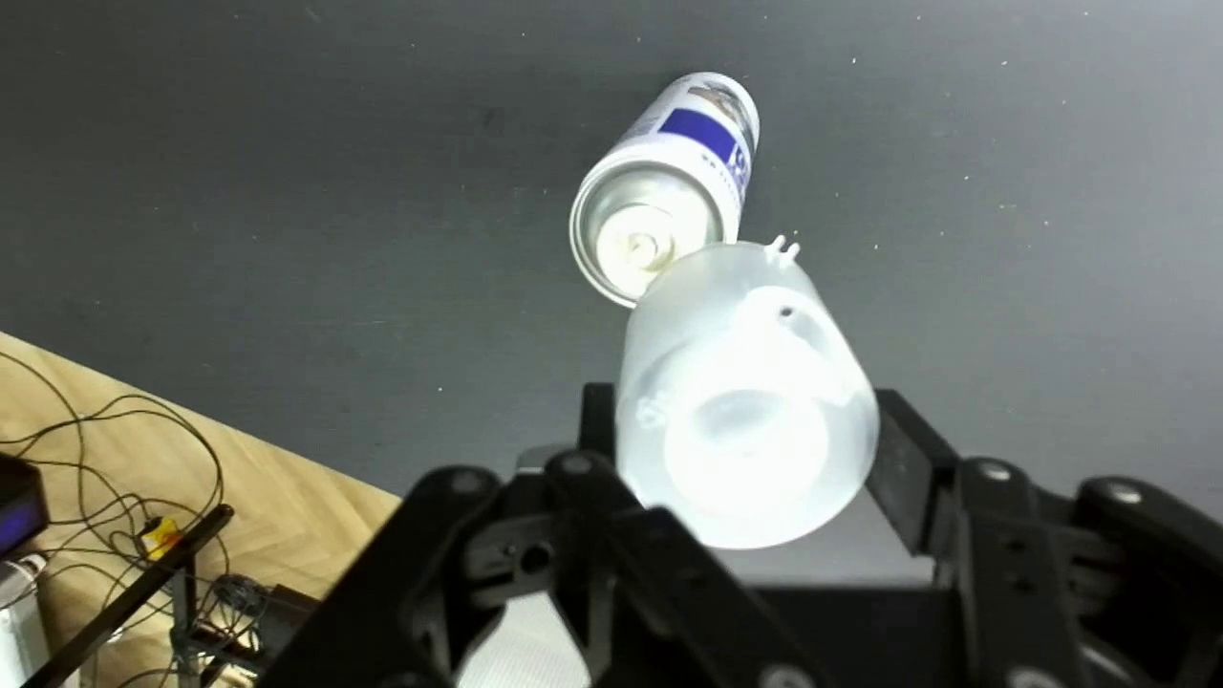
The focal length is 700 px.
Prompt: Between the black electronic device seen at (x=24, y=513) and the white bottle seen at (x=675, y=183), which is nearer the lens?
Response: white bottle

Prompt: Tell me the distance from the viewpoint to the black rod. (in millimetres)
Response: 1615

